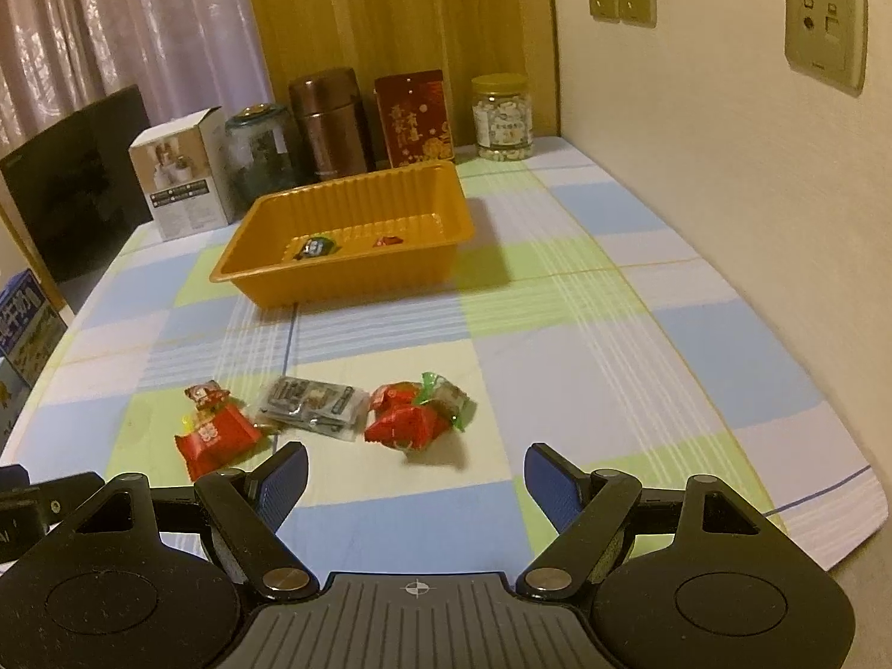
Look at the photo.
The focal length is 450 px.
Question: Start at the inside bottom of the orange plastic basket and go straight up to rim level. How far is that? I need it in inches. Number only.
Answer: 2.4

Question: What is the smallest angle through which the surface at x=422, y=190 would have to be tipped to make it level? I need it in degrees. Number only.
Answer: 77

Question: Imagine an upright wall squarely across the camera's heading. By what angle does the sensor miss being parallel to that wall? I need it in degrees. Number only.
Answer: 42

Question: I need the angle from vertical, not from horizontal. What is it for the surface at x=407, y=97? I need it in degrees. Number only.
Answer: 1

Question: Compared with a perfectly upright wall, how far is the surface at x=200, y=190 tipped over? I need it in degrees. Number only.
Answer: 0

